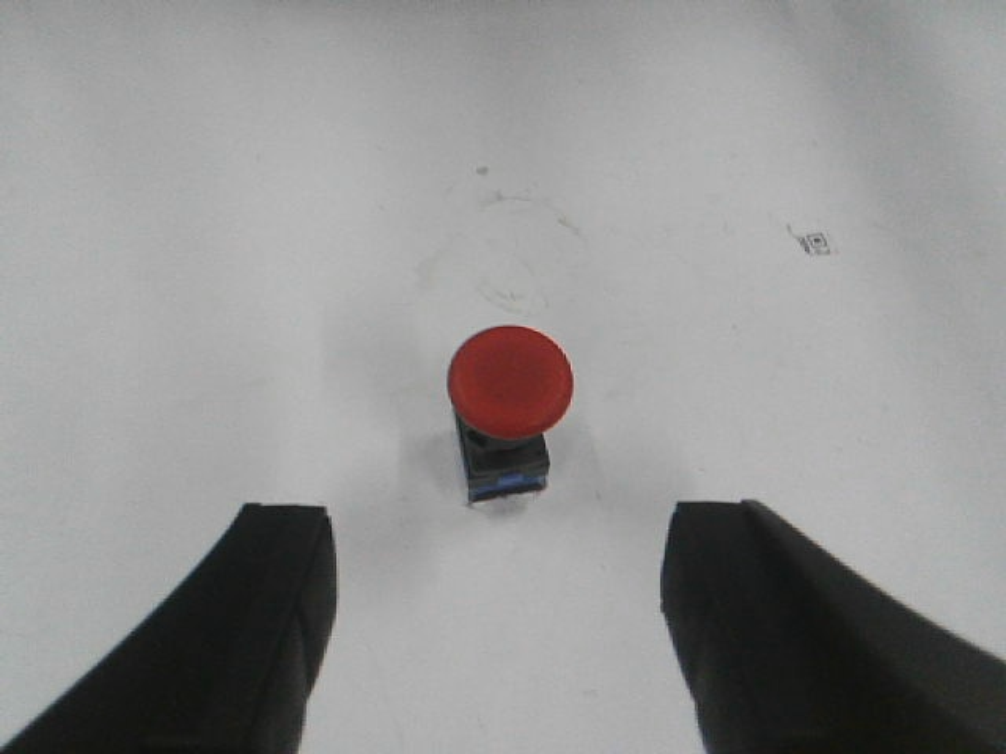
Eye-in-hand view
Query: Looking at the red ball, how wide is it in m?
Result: approx. 0.038 m
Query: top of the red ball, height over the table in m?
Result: approx. 0.079 m
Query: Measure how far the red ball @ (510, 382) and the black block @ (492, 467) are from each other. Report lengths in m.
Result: approx. 0.048 m
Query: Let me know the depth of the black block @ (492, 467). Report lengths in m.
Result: approx. 0.270 m
